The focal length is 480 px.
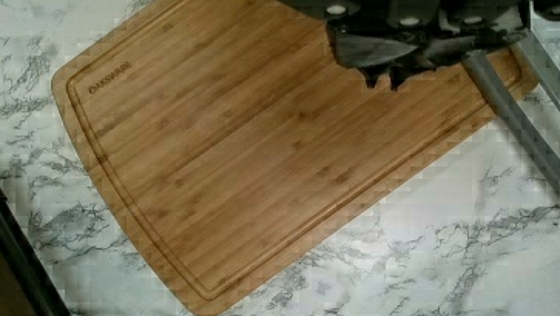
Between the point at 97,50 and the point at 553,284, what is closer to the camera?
the point at 553,284

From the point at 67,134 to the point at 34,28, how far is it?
124mm

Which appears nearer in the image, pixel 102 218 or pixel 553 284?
pixel 553 284

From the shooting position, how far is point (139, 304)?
472mm

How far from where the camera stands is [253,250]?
454 mm

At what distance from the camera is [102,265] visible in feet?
1.578

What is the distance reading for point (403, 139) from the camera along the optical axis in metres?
0.444

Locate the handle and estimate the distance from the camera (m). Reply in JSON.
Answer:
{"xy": [534, 139], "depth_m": 0.413}

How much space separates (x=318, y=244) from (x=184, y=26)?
10.07 inches

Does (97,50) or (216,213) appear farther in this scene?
(97,50)

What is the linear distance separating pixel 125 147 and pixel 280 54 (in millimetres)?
178

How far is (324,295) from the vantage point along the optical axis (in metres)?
0.455

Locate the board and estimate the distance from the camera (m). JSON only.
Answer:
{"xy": [259, 136], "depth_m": 0.462}

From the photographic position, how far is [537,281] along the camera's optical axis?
17.01 inches

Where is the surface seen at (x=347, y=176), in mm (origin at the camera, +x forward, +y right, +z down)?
(447, 64, 18)

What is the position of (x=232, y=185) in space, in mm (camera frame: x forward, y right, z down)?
(461, -46, 27)

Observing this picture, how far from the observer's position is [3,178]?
0.504 m

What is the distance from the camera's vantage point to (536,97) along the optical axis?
1.486 feet

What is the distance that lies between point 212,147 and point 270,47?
114mm
